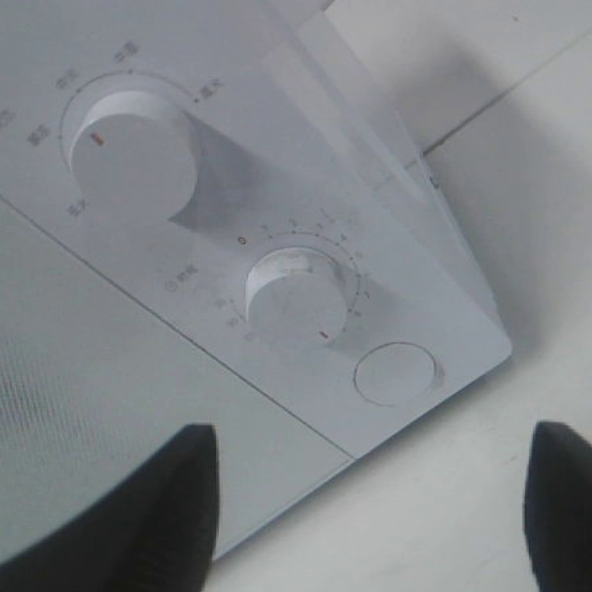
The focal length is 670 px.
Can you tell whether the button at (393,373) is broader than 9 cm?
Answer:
No.
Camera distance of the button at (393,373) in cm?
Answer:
28.5 cm.
